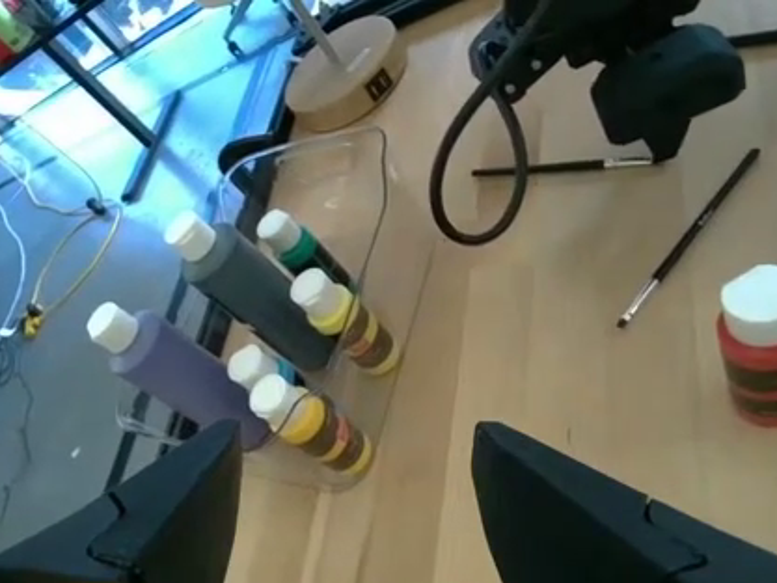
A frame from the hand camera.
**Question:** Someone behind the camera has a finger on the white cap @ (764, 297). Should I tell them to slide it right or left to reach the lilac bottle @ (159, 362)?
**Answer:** left

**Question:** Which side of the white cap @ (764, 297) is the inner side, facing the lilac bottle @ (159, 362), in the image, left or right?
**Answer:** left

